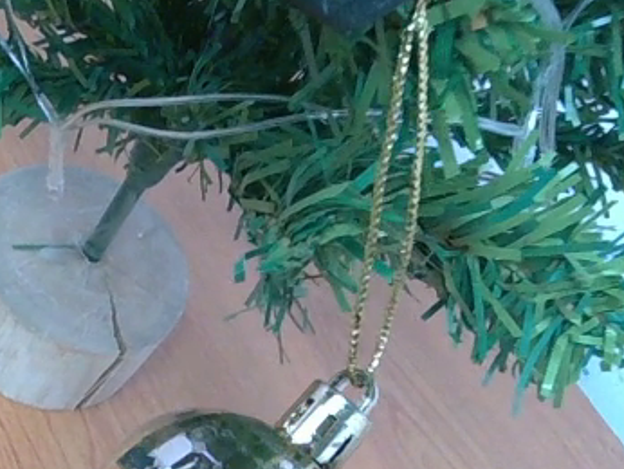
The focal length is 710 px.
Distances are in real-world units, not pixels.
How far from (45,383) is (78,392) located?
0.052 ft

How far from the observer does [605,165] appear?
0.704 ft

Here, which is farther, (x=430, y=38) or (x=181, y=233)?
(x=181, y=233)

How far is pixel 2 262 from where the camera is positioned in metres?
0.249

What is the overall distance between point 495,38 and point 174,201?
313 mm

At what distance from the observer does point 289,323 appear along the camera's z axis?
0.399 meters

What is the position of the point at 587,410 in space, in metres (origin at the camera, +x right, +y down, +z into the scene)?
(0.197, 0.128, 0.531)

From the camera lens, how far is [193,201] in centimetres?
41.4

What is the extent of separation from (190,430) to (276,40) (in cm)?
8.8

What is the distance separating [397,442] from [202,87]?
11.07 inches

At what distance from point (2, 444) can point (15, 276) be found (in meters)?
0.068

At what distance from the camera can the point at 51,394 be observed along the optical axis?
0.268 meters

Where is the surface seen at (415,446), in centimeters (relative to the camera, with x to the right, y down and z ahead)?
(5.7, 11.8, 39.8)

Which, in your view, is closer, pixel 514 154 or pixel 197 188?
pixel 514 154

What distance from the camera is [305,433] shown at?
91 mm

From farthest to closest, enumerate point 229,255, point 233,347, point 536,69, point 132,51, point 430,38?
1. point 229,255
2. point 233,347
3. point 132,51
4. point 536,69
5. point 430,38

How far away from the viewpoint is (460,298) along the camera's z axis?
156mm

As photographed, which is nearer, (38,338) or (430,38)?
(430,38)

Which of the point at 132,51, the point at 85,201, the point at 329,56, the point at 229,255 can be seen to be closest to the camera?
the point at 329,56

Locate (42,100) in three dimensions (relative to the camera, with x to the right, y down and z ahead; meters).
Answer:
(-0.062, -0.031, 0.159)

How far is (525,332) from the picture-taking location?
0.150 m

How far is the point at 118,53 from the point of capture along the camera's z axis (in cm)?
18.9

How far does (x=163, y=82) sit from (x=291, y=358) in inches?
8.38
